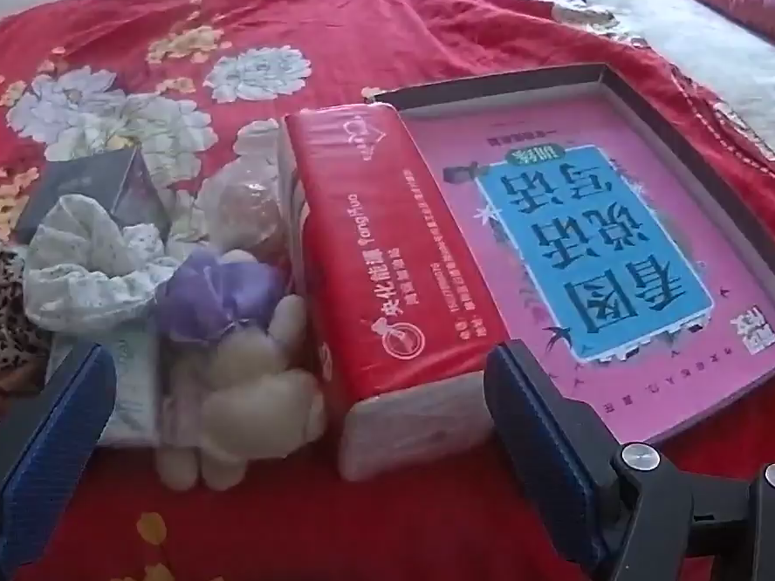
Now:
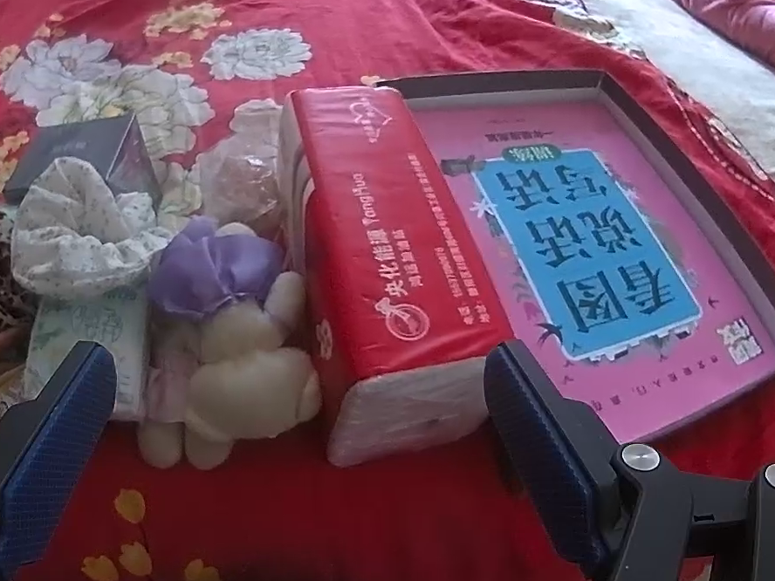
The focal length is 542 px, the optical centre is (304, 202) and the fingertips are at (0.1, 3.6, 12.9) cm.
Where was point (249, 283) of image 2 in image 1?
[252, 309]
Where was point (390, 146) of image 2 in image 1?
[384, 164]
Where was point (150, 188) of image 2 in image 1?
[157, 218]
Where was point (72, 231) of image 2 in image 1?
[81, 267]
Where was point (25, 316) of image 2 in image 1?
[40, 351]
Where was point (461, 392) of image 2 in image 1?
[463, 405]
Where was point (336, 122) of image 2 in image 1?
[330, 143]
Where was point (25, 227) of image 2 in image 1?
[36, 266]
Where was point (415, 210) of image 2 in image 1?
[411, 227]
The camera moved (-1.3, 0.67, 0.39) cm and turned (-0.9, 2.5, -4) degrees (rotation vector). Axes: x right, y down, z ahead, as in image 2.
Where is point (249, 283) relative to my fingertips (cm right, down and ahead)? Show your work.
In image 1: (252, 309)
Lens distortion: small
With the camera's turn undone = (252, 309) rotated by (0.9, -2.5, 4) degrees = (221, 296)
Disparity in x = 221 − 249 = -28 px
Pixels from centre = 221 − 304 = -83 px
Depth = (focal length × move right − pixels from centre × move ahead) / disparity = (542 × (-1.3) − (-83) × 0.39) / (-28) = (-704.6 − (-32.37)) / (-28) = -672.23 / (-28) = 24.0 cm
Right of the camera = (x − centre x) × depth / focal length = (249 − 304) × 24.0 / 542 = -2.4 cm
Down from the camera = (y − centre y) × depth / focal length = (283 − 202) × 24.0 / 542 = 3.6 cm
Offset = (right, down, depth) − fingertips = (-2.4, 3.6, 24.0) − (0.1, 3.6, 12.9) = (-2.5, 0.0, 11.1) cm
Would closing now pinch that exact spot? no
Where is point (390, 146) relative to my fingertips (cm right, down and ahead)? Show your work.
In image 1: (384, 164)
Lens distortion: small
With the camera's turn undone = (384, 164) rotated by (0.9, -2.5, 4) degrees = (363, 161)
Disparity in x = 363 − 390 = -27 px
Pixels from centre = 363 − 304 = 59 px
Depth = (focal length × move right − pixels from centre × move ahead) / disparity = (542 × (-1.3) − 59 × 0.39) / (-27) = (-704.6 − 23.01) / (-27) = -727.61 / (-27) = 26.9 cm
Right of the camera = (x − centre x) × depth / focal length = (390 − 304) × 26.9 / 542 = 4.3 cm
Down from the camera = (y − centre y) × depth / focal length = (146 − 202) × 26.9 / 542 = -2.8 cm
Offset = (right, down, depth) − fingertips = (4.3, -2.8, 26.9) − (0.1, 3.6, 12.9) = (4.2, -6.4, 14.0) cm
Would closing now pinch that exact spot? no
